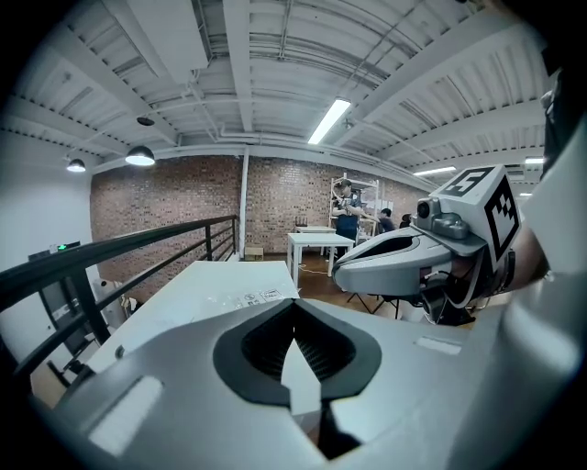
Operator: In this picture, how far from the camera is the spot at (177, 178)? Give it in meters. No need to be exact. Format: JSON
Robot: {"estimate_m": 2.6}
Operator: Depth to the spot at (276, 204), please. Give it in meters. No need to be exact. Format: JSON
Robot: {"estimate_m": 3.1}
Operator: Checking: how far is the spot at (168, 285) from my camera right now? Give it in meters. No need to be exact. Format: JSON
Robot: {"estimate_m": 0.5}
